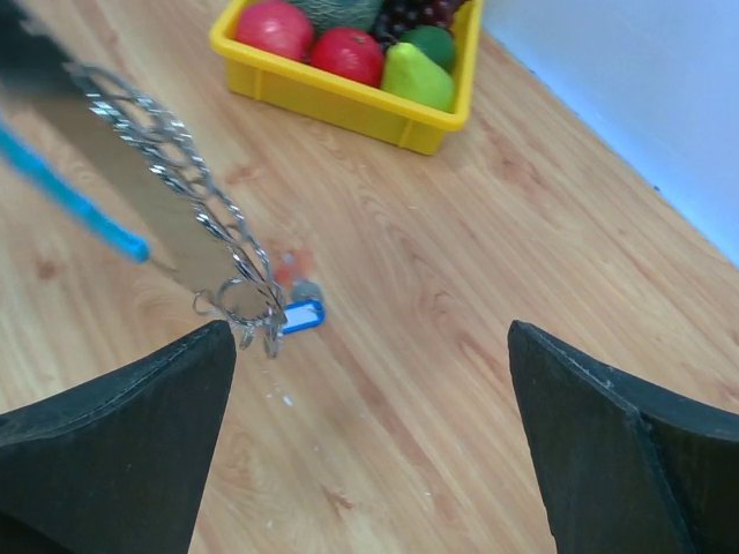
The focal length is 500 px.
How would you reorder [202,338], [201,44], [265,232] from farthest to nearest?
[201,44] → [265,232] → [202,338]

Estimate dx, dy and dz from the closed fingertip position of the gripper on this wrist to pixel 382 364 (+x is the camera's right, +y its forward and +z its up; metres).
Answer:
(0.014, 0.232, -0.050)

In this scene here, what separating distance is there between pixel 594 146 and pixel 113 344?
1.824ft

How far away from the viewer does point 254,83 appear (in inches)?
18.68

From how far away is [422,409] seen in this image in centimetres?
37.0

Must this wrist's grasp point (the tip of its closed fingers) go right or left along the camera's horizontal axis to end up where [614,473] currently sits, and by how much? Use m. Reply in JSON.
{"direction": "right", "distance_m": 0.046}

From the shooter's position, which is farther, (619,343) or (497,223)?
(497,223)

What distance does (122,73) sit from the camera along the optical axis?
0.474 metres

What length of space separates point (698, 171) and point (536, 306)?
29.3 centimetres

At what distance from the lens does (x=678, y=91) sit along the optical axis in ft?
1.779

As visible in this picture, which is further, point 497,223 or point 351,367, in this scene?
point 497,223

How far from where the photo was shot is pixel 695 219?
576mm

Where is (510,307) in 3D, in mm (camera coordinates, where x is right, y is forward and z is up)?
(126, 439, -27)

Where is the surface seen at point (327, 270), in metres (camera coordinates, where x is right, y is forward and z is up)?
(-0.035, 0.413, 0.005)

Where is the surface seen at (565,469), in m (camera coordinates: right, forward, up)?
(0.043, 0.107, -0.042)

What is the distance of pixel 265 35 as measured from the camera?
0.451 m

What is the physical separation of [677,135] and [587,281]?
0.775ft

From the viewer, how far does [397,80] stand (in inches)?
18.10

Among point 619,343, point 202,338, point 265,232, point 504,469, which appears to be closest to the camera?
point 202,338

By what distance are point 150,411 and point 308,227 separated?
0.344 metres

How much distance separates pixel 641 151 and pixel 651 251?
0.492 ft

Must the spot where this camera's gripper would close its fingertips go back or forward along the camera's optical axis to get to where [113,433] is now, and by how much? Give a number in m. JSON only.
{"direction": "back", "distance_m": 0.068}

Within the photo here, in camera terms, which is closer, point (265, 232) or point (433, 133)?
point (265, 232)

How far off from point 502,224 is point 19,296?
408mm

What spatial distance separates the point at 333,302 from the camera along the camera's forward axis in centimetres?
39.9

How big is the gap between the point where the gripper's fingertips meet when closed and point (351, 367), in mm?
231

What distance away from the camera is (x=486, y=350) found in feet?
1.346
